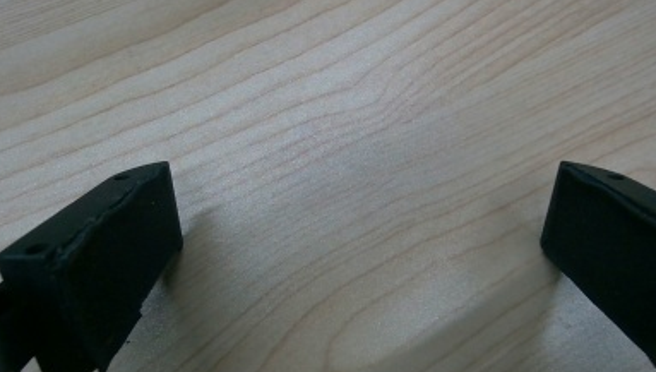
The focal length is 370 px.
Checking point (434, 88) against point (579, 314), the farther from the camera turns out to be point (434, 88).
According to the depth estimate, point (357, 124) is 106 millimeters from the camera.
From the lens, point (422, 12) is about 123 millimeters away.
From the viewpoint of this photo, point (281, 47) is 117 millimeters away.
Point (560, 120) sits 107 millimeters from the camera.
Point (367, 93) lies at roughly 111 millimeters from the camera.
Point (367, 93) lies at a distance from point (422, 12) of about 38 millimeters.
